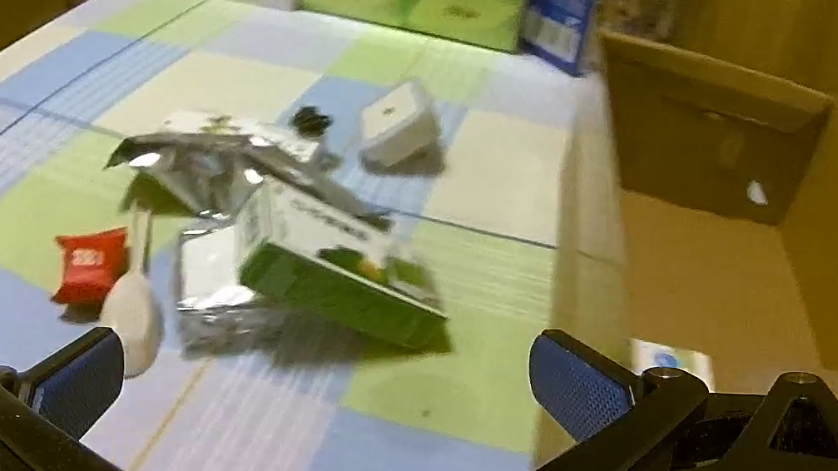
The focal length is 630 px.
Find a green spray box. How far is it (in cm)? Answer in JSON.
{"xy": [303, 253], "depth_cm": 28.9}
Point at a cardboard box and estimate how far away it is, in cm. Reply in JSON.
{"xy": [733, 219], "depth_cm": 43.9}
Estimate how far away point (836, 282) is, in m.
0.318
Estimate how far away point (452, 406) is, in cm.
30.6
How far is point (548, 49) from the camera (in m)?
0.649
